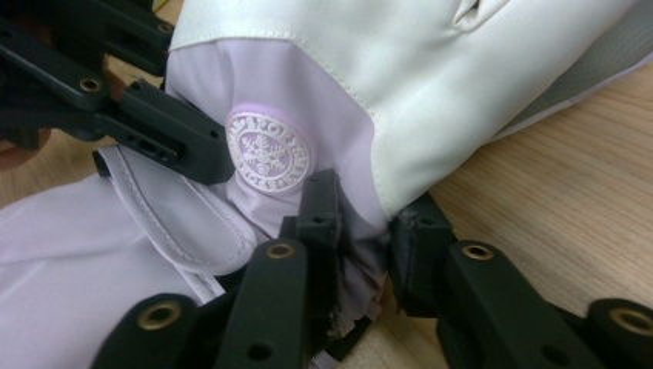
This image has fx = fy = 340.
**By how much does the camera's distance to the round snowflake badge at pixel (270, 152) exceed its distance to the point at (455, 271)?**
2.6 centimeters

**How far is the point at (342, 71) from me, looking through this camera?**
7.8 centimeters

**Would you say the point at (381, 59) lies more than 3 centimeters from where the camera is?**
yes

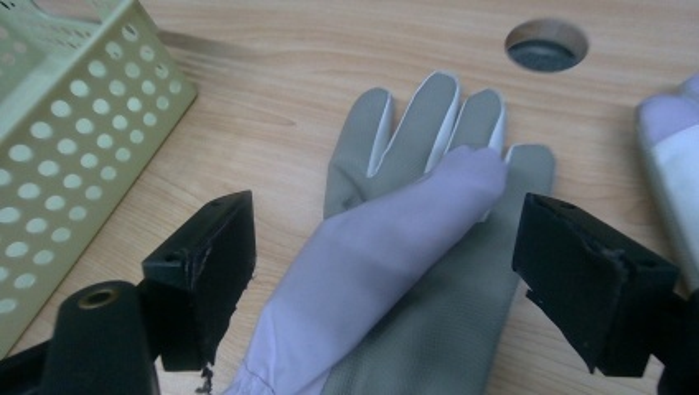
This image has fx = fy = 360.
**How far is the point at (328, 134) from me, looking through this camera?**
23.7 centimeters

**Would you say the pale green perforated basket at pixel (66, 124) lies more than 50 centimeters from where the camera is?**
no

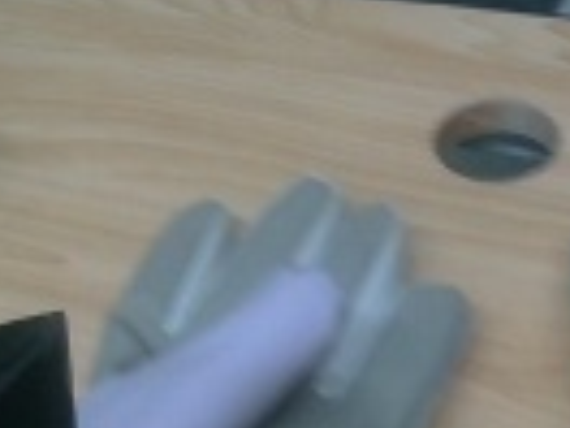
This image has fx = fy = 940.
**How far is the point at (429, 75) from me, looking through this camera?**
41.3 centimeters

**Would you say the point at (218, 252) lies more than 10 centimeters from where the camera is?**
yes

